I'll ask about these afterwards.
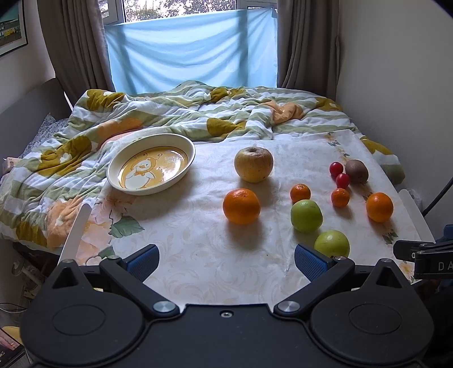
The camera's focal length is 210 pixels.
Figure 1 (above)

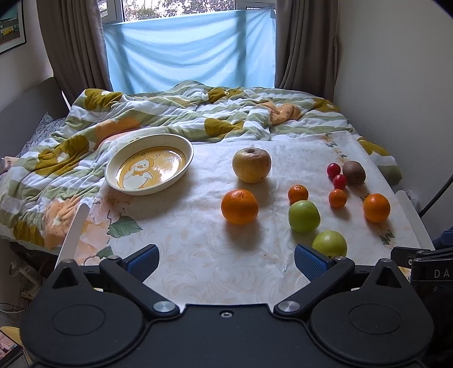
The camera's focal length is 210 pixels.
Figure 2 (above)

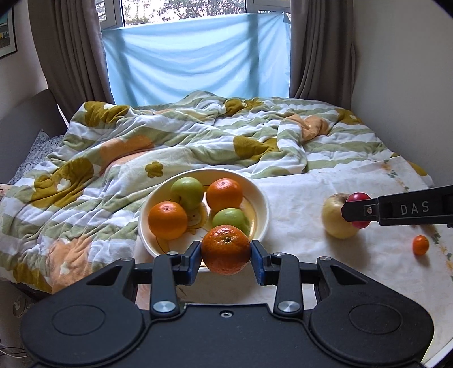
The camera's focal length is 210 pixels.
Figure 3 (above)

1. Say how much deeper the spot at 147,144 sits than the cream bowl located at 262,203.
48.7 cm
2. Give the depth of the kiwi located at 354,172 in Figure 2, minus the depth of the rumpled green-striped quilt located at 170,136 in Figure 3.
-46.8 cm
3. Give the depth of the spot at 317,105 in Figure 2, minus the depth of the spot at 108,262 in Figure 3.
57.7 cm
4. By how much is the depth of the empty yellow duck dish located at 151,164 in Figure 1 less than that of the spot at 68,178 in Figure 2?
27.1 cm
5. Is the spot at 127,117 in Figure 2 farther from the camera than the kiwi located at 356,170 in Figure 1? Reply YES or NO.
YES
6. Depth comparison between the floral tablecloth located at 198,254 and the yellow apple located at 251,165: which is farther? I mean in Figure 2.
The yellow apple
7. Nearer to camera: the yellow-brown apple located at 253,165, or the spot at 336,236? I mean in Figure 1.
The spot at 336,236
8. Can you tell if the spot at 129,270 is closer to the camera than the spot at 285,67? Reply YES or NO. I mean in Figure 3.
YES
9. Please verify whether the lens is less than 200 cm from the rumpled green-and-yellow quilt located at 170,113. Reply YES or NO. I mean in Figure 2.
YES
